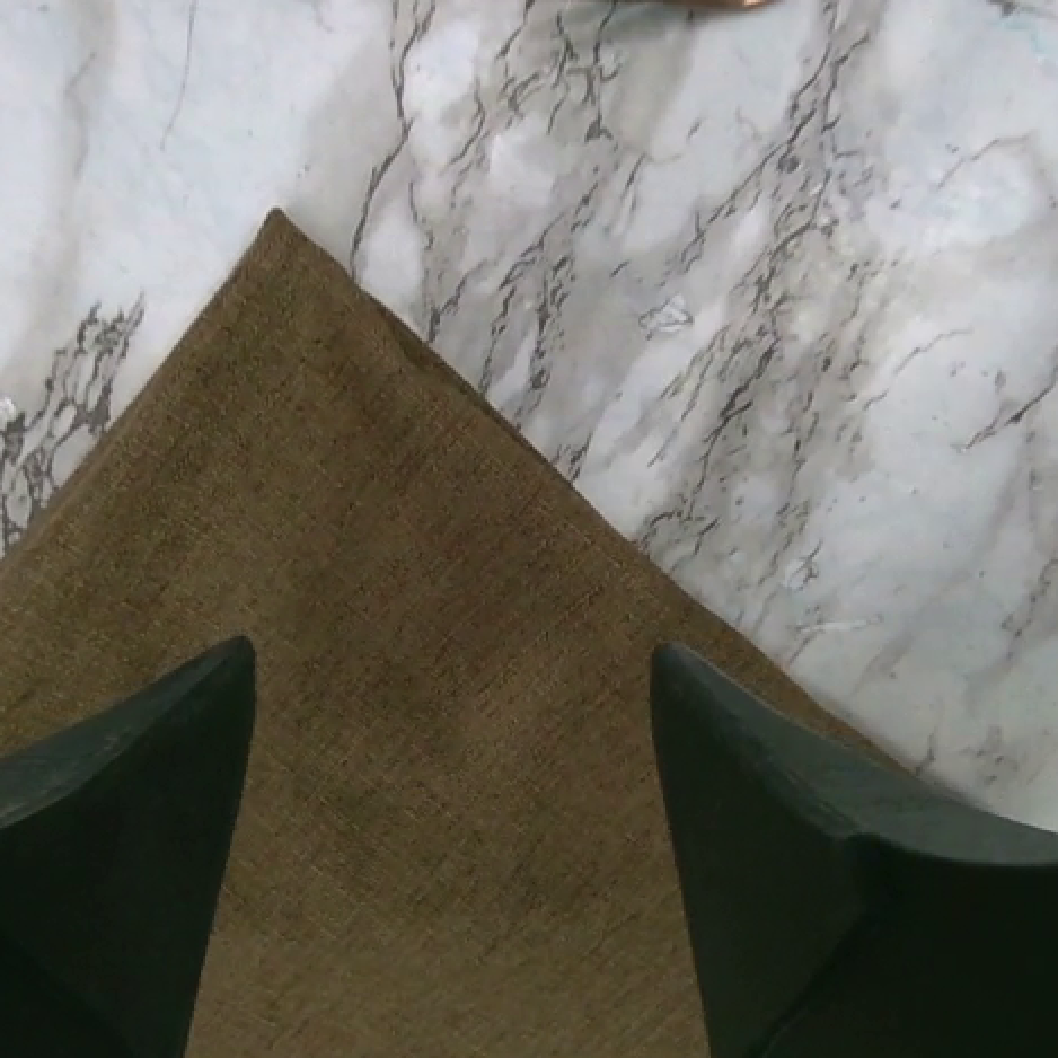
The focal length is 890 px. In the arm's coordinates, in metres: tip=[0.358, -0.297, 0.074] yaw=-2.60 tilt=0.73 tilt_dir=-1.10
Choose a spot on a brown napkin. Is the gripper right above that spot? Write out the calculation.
Brown napkin: at (450, 896)
Going straight down, the gripper lands at: (446, 600)
Offset right in the picture ~ 0.000 m
Offset up in the picture ~ -0.071 m
Picture right, in the arm's axes = (cos(yaw), sin(yaw)) = (cos(-2.60), sin(-2.60)) = (-0.857, -0.516)
Picture up, in the arm's axes = (-sin(yaw), cos(yaw)) = (0.516, -0.857)
Move = offset right * picture right + offset up * picture up = 0.000 * (-0.857, -0.516) + (-0.071) * (0.516, -0.857) = (-0.037, 0.061) m
New position = tip + move = (0.358, -0.297) + (-0.037, 0.061) = (0.321, -0.236) m
Distance to move = sqrt((-0.037)**2 + 0.061**2) = 0.071 m
Lined up (within 0.02 m)? 0.071 >= 0.02, so no
